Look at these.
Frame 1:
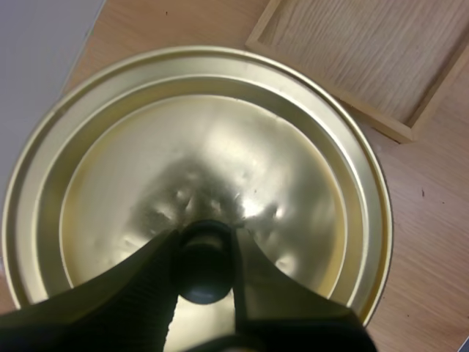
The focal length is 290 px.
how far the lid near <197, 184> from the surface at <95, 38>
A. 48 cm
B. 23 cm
B
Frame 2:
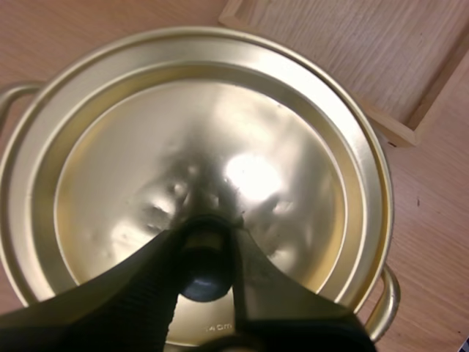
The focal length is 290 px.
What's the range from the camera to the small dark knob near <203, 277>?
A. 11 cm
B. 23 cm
A
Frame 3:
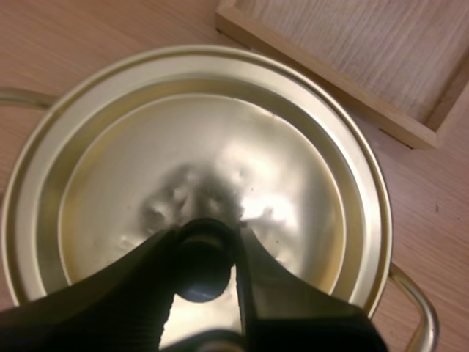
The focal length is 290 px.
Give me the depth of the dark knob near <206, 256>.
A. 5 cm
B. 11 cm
B
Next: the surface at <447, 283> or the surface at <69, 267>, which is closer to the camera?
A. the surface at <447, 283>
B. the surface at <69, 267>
B
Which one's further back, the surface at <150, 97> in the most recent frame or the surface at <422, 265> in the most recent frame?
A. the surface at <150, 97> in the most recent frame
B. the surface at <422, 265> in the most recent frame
B
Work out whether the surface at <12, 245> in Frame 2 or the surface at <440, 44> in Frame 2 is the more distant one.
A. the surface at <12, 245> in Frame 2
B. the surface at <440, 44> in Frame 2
B
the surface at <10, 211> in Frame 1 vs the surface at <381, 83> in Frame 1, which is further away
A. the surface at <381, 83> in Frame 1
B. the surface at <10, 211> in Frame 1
A
